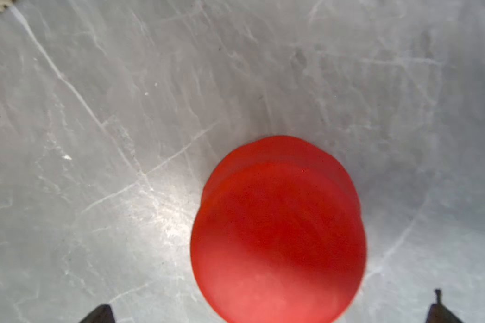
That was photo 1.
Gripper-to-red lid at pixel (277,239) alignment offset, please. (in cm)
0.2 centimeters to the right, 1.1 centimeters up

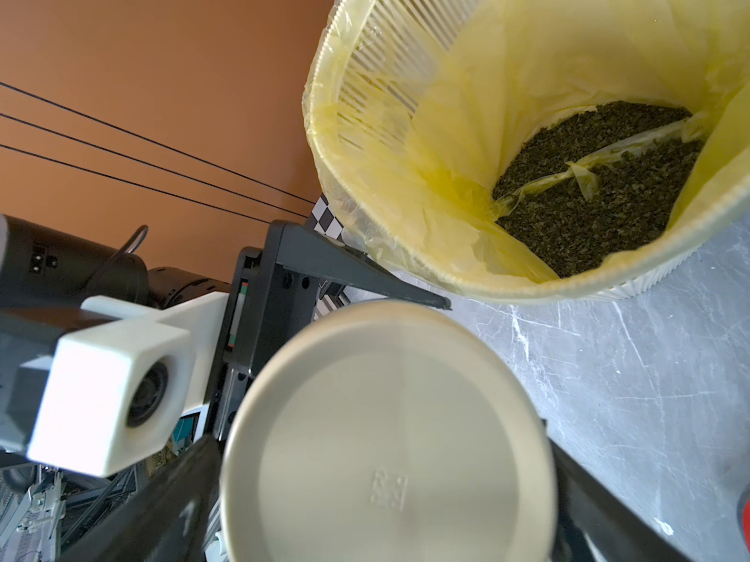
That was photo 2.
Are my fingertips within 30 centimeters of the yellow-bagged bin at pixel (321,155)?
yes

